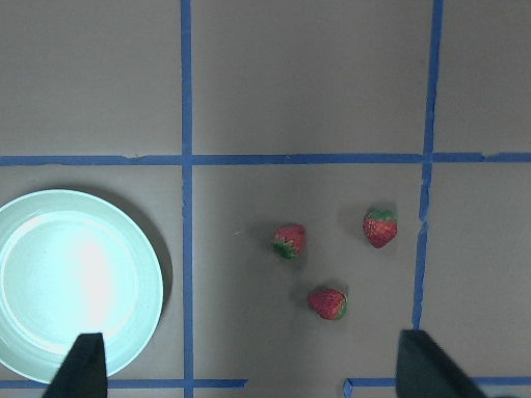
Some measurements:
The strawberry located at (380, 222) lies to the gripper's right.
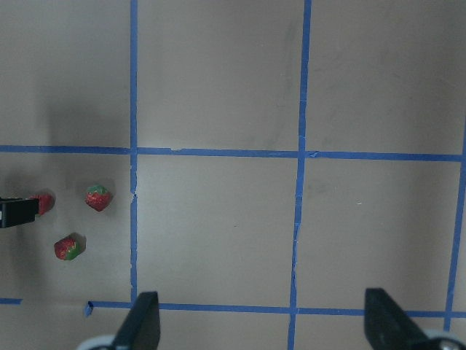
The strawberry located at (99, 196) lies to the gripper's left.
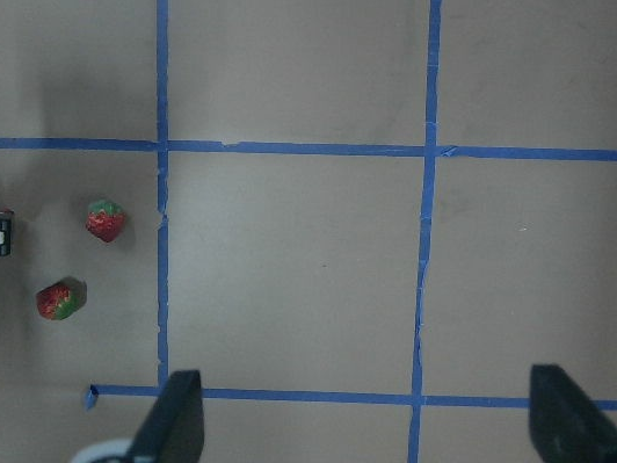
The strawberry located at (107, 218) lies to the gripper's left.
